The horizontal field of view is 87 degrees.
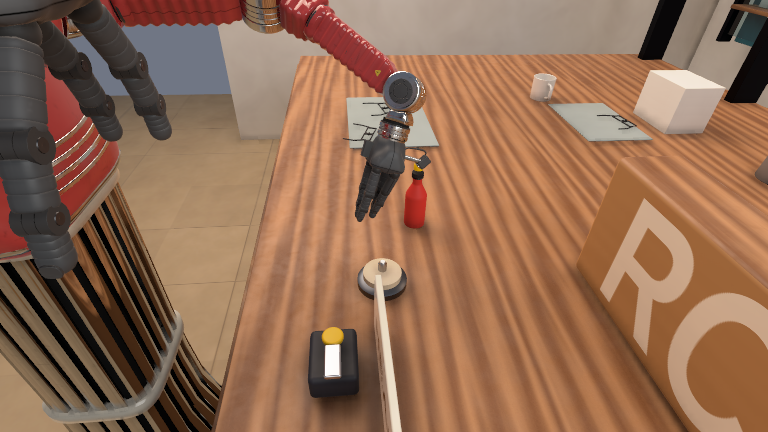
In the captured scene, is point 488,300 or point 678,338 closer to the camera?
point 678,338

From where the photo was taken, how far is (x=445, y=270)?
35.46 inches

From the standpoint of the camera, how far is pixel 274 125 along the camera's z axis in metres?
3.201

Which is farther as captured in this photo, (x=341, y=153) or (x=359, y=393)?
(x=341, y=153)

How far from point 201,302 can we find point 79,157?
1.448 meters

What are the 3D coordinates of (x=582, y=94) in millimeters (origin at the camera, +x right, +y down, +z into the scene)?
(880, -539, 1810)

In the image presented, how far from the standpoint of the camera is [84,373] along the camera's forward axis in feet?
2.414

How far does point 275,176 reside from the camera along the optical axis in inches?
47.28

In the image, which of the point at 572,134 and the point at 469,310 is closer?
the point at 469,310

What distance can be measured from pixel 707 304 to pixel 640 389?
7.77 inches

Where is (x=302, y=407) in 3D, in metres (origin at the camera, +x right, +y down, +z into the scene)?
(-0.129, 0.303, 0.646)

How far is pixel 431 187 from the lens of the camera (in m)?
1.171

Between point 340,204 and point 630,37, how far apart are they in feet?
10.084

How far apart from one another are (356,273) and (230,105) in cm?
342.6

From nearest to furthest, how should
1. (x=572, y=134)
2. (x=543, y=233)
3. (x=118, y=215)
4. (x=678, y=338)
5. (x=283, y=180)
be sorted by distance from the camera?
(x=678, y=338), (x=118, y=215), (x=543, y=233), (x=283, y=180), (x=572, y=134)

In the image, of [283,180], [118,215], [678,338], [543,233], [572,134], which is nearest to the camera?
[678,338]

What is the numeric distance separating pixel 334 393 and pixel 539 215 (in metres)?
0.705

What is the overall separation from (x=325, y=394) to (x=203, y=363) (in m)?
1.229

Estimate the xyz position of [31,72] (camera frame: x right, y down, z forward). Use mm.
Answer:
(-152, -62, 176)

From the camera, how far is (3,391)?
5.051 feet

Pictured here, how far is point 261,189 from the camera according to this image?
8.799ft

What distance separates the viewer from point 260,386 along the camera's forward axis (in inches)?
26.50

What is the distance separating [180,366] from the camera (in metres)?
0.977
